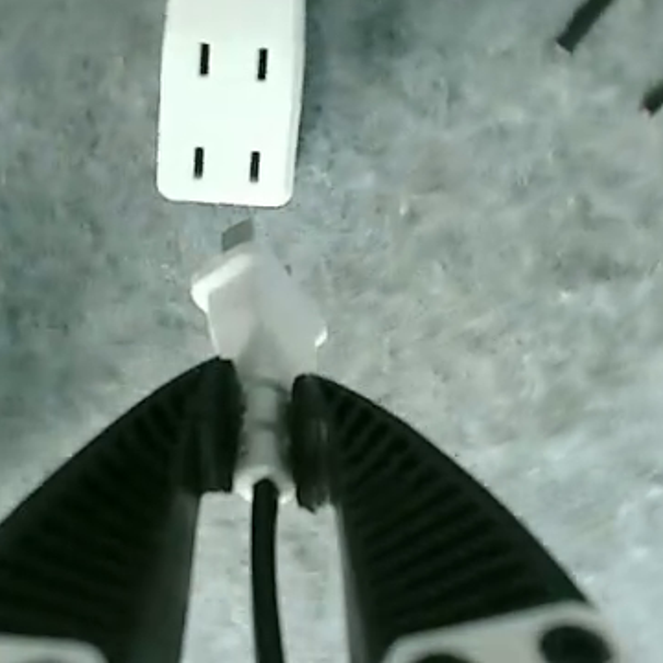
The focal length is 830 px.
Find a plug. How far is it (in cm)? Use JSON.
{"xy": [231, 59], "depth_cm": 17.0}
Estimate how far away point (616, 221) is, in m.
0.21
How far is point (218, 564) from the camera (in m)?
0.23
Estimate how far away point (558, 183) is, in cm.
21.0
